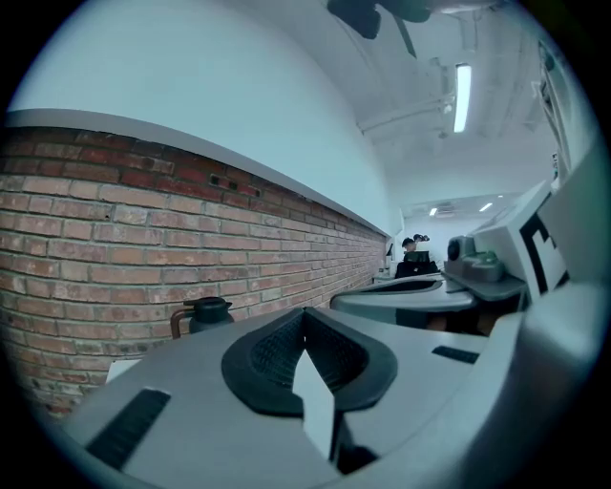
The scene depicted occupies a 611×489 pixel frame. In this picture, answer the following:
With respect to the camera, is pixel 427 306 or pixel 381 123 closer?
pixel 427 306

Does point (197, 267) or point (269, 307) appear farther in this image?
point (269, 307)

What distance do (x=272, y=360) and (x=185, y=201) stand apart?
1.740ft

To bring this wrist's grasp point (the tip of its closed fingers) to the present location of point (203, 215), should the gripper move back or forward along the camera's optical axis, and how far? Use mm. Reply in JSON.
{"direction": "forward", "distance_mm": 324}

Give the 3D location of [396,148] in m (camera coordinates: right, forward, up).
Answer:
(1.790, 2.268, 1.858)

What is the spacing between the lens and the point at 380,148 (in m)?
2.339

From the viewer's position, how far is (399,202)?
9.159 ft

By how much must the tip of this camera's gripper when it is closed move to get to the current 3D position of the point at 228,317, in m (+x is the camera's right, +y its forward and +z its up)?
(-0.229, 0.247, -0.162)

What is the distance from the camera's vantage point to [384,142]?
216.5 centimetres

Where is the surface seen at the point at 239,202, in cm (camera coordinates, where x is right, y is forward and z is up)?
(-26.7, 53.6, 15.9)

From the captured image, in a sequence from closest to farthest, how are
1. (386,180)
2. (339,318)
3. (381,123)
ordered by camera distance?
1. (339,318)
2. (381,123)
3. (386,180)

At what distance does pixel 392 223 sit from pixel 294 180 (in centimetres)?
302.2

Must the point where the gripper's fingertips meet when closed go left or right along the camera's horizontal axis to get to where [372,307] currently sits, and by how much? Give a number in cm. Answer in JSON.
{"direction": "right", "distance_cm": 3.3}

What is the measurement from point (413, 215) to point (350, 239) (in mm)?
6047

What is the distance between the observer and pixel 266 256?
63.0 cm

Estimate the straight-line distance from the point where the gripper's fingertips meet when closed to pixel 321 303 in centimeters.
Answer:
90.9

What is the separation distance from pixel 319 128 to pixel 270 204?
0.618 m

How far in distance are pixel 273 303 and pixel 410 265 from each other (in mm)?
1671

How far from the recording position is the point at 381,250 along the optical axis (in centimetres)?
243.0

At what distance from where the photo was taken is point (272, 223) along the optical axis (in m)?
0.662

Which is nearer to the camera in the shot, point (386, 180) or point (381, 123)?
point (381, 123)

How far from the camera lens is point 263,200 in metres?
0.624

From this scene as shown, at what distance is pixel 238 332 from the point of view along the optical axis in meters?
0.071

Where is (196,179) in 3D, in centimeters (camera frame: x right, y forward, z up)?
(-37.9, 40.5, 22.0)

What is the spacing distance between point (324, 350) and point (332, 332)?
1.9cm

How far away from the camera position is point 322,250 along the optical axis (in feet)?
3.159

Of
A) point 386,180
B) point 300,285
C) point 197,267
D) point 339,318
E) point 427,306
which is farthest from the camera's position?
point 386,180
